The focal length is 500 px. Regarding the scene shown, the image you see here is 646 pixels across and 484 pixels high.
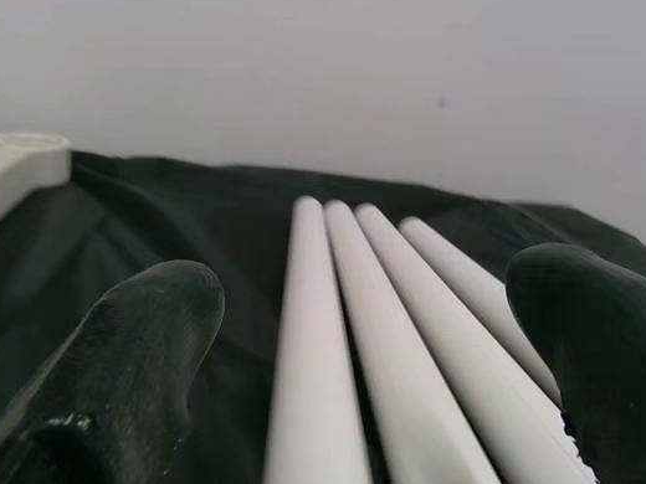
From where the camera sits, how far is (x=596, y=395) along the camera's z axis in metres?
0.074

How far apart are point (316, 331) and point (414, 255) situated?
14.9 centimetres

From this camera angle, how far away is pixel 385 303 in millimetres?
259

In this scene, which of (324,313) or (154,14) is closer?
(324,313)

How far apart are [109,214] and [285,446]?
293mm

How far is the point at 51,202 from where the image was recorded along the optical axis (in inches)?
15.71

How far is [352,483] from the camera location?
141mm

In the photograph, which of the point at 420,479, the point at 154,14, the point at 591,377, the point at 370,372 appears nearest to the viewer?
the point at 591,377

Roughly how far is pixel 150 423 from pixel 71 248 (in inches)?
11.57

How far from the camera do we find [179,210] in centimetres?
41.4

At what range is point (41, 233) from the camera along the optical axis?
34.0 cm

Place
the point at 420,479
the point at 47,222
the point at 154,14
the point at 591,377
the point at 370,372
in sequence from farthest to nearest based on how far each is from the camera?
the point at 154,14, the point at 47,222, the point at 370,372, the point at 420,479, the point at 591,377

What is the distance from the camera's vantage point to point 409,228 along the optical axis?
1.400 feet

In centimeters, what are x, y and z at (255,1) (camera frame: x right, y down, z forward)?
(-6.7, -23.9, 48.8)

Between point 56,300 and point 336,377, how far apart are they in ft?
0.533

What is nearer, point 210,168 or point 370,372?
point 370,372

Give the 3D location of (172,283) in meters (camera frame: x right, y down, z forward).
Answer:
(-0.025, 0.007, 0.082)

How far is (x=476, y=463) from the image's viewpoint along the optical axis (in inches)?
6.02

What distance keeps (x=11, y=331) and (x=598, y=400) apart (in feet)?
0.790

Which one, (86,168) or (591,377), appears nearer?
(591,377)

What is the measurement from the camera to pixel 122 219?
1.256ft

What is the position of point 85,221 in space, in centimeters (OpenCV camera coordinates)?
(-17.6, -1.6, 37.0)

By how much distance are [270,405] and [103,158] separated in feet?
1.250
